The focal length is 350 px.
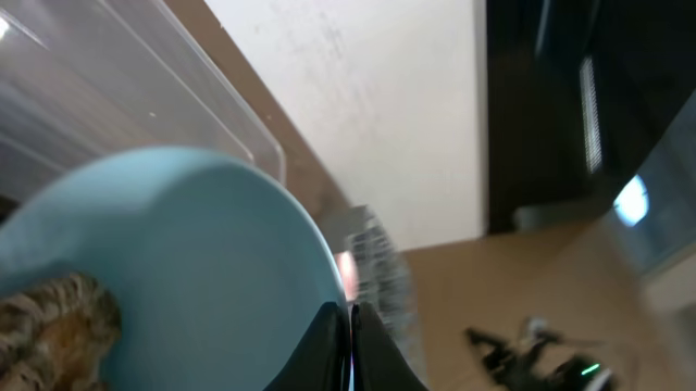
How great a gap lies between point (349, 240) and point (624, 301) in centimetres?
92.9

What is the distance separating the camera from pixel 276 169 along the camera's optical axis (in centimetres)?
37.3

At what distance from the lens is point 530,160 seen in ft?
2.955

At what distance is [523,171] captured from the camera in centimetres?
93.5

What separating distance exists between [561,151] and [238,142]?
84.6cm

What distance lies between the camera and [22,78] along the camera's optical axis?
0.780 ft

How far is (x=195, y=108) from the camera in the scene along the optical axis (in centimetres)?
32.5

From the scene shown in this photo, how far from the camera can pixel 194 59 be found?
11.38 inches

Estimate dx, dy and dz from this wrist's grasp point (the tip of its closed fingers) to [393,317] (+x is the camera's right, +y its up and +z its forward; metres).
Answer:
(0.107, -0.267, 0.777)

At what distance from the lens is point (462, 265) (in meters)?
1.264

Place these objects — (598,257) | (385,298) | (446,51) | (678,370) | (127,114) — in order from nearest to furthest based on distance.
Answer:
(127,114), (446,51), (385,298), (678,370), (598,257)

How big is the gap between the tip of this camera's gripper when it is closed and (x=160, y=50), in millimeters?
278

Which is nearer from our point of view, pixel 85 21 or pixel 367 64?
pixel 85 21

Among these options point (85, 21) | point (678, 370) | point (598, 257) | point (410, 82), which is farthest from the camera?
point (598, 257)

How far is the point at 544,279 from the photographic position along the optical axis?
1.152 metres

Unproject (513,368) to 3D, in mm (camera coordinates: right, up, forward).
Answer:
(262, -277, 561)

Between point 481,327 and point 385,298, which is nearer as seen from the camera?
point 385,298

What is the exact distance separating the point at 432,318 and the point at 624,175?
76.5 cm

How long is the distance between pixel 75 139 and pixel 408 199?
831mm

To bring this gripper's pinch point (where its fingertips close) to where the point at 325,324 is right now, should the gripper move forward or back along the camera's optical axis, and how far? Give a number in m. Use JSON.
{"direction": "back", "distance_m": 0.017}

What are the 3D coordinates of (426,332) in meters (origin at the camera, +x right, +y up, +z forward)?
(0.262, -0.469, 1.206)

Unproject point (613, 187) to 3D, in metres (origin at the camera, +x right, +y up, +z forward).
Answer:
(0.833, 0.028, 1.106)

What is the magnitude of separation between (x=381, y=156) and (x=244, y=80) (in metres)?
0.369

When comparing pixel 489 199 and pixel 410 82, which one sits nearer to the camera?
pixel 410 82

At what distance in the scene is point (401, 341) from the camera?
908mm

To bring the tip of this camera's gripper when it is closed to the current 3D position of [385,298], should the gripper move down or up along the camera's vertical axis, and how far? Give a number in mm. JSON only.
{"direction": "down", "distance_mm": 212}

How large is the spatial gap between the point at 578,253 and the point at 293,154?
101.7cm
